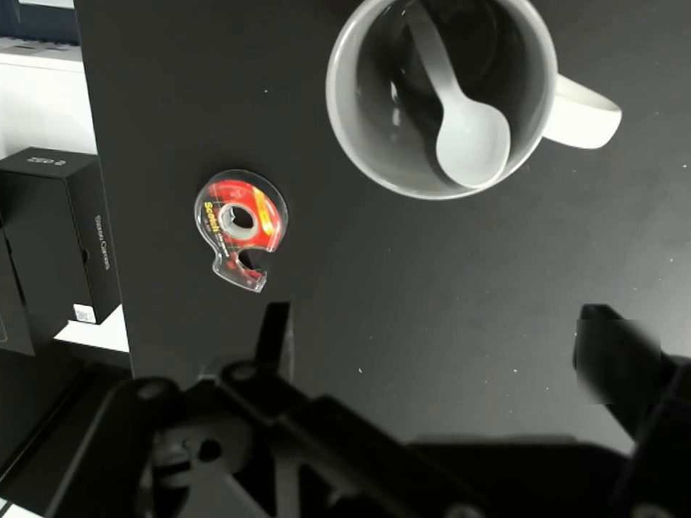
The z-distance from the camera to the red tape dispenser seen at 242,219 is 15 inches.
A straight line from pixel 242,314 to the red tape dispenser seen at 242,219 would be 4 inches long.
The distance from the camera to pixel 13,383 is 37 inches.
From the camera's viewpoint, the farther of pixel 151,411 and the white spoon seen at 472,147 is the white spoon seen at 472,147.
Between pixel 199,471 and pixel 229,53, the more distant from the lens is pixel 229,53.
